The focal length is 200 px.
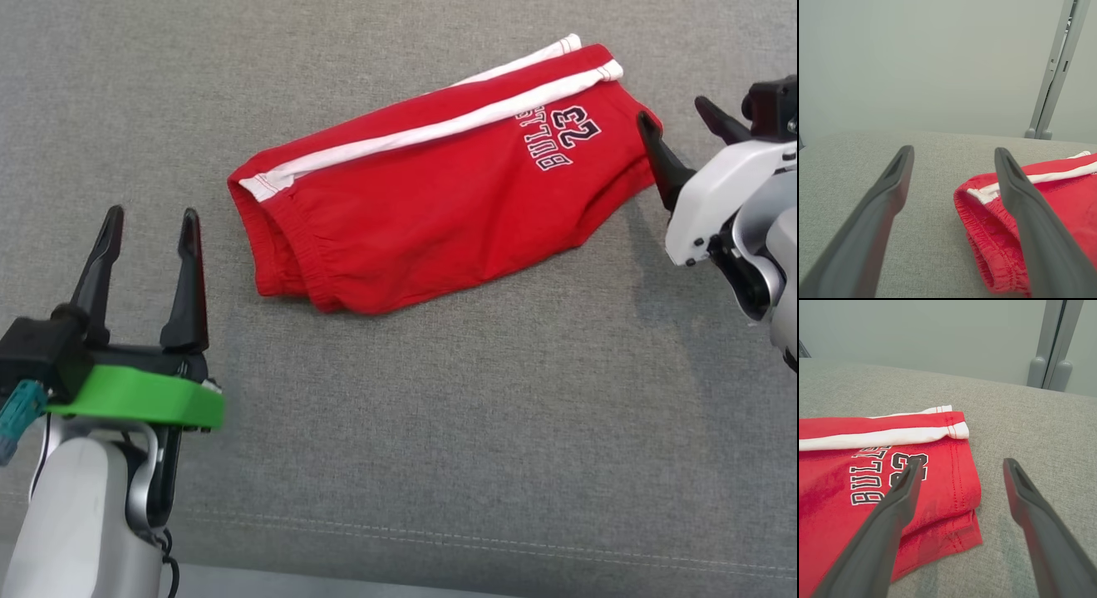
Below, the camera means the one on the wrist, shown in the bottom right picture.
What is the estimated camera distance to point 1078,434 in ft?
0.659

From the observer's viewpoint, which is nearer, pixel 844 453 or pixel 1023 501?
pixel 1023 501

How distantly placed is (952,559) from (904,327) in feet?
2.260

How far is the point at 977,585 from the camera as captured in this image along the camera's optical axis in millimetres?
129

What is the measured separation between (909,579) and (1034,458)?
138mm

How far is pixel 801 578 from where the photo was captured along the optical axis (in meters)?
0.128

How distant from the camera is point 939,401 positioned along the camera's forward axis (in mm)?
259

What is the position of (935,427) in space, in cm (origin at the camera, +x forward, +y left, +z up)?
(19.0, 1.2, 1.9)

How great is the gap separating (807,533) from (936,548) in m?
0.090

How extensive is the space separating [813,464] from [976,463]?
14.4 cm

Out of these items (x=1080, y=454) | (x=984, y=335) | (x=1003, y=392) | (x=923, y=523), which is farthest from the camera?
(x=984, y=335)

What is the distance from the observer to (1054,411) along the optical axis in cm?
23.1

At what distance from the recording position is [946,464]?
0.551 feet

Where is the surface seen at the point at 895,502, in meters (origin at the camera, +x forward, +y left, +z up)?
(0.079, 0.020, -0.020)

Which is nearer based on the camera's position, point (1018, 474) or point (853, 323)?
point (1018, 474)

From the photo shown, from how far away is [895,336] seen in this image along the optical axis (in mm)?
676

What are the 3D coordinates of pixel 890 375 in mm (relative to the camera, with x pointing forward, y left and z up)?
(328, 90, 117)

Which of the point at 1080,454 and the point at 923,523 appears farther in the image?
the point at 1080,454

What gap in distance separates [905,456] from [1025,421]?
0.133m

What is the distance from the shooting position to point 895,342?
69.4 cm

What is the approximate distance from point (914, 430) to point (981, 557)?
0.378ft

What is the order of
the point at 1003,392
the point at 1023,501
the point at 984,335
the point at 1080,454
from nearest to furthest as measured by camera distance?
the point at 1023,501, the point at 1080,454, the point at 1003,392, the point at 984,335

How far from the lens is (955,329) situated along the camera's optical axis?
57.6cm
